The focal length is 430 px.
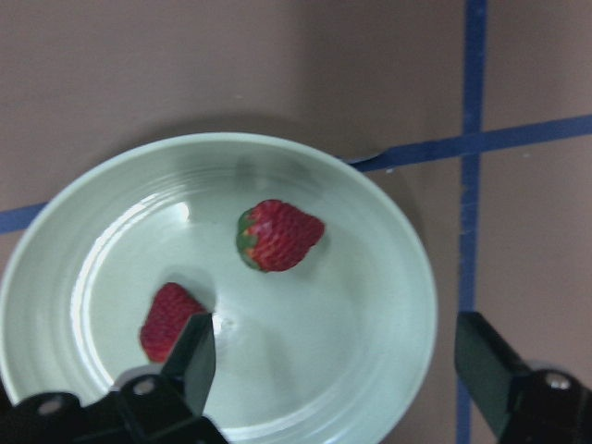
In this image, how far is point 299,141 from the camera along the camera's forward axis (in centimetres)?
19.5

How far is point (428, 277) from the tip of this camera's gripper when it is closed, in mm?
59

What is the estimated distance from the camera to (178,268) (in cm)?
20.2

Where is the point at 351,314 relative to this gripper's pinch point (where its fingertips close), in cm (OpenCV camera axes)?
(1.3, 0.9, 6.0)

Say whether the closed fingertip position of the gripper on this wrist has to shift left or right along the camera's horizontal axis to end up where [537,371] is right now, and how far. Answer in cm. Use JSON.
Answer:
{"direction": "right", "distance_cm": 4.6}

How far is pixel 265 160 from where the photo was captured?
0.180 meters

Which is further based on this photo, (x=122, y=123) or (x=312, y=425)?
(x=312, y=425)

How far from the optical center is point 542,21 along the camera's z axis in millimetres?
190

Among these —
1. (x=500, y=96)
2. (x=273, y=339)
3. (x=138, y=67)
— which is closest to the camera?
(x=138, y=67)

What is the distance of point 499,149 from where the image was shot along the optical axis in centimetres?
20.7

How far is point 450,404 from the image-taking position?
25.8 cm

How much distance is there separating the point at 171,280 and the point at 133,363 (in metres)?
0.049

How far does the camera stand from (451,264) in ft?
0.740

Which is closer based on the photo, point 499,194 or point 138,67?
point 138,67

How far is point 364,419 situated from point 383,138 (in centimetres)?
14.7

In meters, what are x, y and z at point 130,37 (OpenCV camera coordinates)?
(-0.069, -0.074, 0.173)

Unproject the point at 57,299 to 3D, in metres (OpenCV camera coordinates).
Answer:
(-0.109, 0.035, 0.192)

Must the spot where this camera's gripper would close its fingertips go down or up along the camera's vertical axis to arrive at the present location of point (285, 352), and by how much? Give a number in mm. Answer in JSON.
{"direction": "down", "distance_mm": 30}

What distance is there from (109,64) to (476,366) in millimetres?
175

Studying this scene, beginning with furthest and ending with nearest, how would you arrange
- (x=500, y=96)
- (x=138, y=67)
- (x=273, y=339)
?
(x=273, y=339)
(x=500, y=96)
(x=138, y=67)

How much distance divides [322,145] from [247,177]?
0.037 m

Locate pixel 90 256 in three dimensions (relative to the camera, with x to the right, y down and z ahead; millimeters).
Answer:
(-94, 16, 191)

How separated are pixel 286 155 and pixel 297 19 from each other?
0.186ft

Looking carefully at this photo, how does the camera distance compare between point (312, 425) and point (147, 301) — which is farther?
point (312, 425)

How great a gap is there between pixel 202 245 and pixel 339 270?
0.217 ft

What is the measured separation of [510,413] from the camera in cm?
9.7

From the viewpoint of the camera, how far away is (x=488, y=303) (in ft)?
0.776
